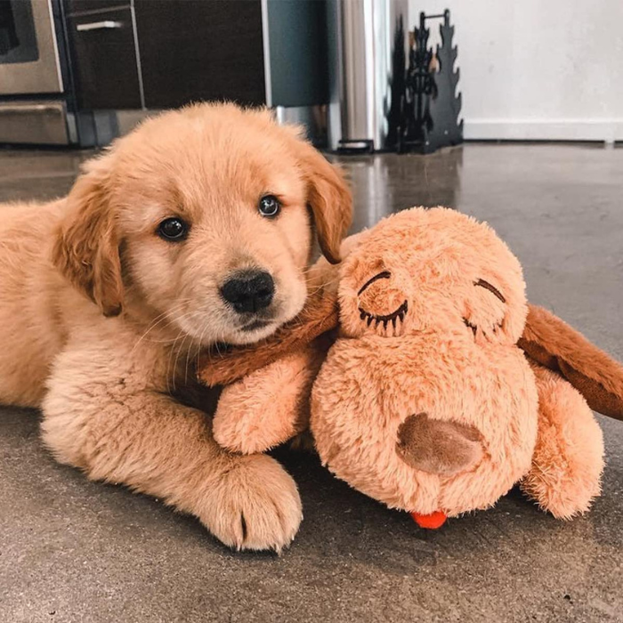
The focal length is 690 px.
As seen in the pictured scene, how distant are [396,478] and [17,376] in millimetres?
873

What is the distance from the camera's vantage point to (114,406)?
1.12 meters

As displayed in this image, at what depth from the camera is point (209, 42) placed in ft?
16.7

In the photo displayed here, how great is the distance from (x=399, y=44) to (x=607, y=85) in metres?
1.66

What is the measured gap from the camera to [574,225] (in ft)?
8.64

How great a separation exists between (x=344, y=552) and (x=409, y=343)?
0.93 feet

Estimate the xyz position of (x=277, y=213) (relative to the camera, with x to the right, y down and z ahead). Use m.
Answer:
(-0.06, -0.17, 1.19)

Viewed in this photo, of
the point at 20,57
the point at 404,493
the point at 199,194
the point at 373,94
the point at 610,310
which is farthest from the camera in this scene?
the point at 20,57

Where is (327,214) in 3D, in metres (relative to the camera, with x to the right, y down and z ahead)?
(0.03, -0.18, 1.25)

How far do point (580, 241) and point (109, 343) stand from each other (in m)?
1.80

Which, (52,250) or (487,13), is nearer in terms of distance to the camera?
(52,250)

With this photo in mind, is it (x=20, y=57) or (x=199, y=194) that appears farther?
(x=20, y=57)

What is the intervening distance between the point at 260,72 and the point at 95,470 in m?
4.24

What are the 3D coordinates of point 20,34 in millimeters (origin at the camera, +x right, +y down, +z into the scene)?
(-2664, -2534, 6281)

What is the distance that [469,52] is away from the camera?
577 centimetres

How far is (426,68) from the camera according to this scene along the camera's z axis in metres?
4.98

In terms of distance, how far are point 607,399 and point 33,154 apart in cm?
593

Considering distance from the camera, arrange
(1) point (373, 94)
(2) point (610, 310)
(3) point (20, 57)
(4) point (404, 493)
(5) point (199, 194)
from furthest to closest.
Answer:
(3) point (20, 57) > (1) point (373, 94) > (2) point (610, 310) > (5) point (199, 194) > (4) point (404, 493)

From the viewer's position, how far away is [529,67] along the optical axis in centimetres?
558

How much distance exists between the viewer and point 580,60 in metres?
5.35

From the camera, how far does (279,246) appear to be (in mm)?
1095

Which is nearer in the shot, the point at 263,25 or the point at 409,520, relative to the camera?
the point at 409,520

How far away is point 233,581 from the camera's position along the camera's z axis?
843 mm
